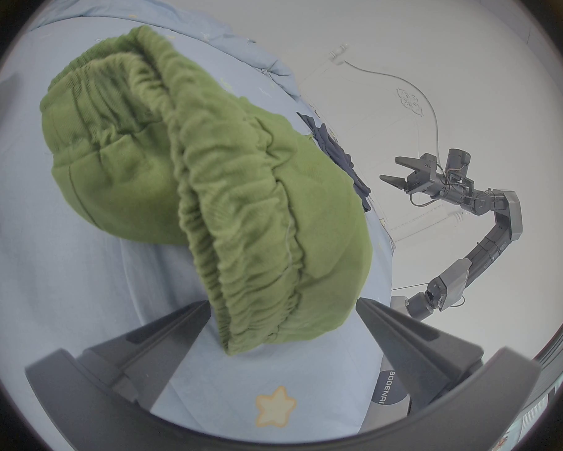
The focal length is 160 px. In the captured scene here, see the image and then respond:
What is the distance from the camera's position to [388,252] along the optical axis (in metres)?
0.629

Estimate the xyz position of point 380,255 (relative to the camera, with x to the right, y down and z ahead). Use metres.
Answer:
(0.341, 0.103, 0.492)

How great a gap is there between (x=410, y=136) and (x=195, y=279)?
1102mm

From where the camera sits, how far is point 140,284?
6.4 cm

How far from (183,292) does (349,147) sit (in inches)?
43.07

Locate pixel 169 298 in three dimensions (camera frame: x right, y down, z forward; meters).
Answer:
(-0.062, 0.040, 0.072)

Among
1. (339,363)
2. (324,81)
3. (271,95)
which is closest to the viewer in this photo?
(339,363)

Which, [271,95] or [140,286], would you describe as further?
[271,95]

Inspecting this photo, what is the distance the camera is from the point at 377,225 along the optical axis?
2.238ft

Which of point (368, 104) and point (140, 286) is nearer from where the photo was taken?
point (140, 286)

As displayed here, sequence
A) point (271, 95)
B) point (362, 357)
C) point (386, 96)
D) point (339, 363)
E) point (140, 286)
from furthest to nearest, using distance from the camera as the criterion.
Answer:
point (386, 96) > point (271, 95) > point (362, 357) > point (339, 363) > point (140, 286)

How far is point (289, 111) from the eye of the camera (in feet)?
1.528

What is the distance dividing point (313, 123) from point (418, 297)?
737 mm

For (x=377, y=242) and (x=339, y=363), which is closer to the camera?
(x=339, y=363)

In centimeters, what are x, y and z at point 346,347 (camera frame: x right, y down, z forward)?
(7.8, 14.8, 15.6)

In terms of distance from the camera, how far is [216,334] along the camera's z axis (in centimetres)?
8.1

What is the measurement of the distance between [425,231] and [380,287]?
2.110ft

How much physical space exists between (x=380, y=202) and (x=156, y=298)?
1011 mm

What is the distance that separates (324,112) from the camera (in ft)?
3.171

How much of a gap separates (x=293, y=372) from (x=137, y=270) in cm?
13.1

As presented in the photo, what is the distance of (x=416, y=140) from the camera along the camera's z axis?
65.4cm

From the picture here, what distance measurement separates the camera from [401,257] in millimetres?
709

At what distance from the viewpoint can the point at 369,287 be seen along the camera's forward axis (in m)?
0.293
